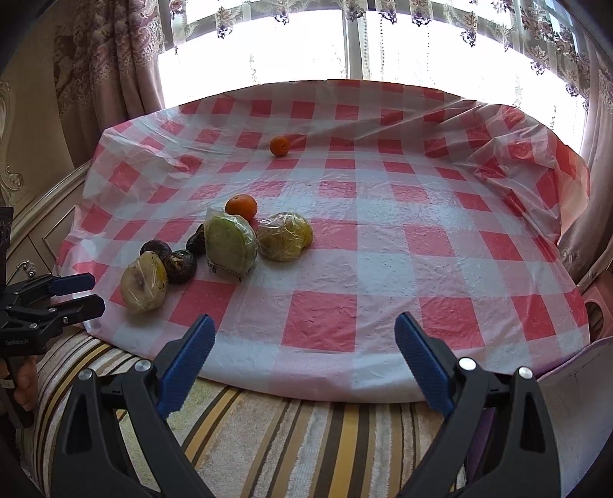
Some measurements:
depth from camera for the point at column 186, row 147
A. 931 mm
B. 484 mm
B
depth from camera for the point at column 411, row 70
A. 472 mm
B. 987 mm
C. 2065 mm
A
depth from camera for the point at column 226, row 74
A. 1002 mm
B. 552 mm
B
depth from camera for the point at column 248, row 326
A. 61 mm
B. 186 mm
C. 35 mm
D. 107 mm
B
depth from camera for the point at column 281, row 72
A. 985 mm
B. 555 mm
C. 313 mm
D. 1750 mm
B
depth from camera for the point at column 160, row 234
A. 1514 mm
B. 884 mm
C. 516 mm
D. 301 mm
D
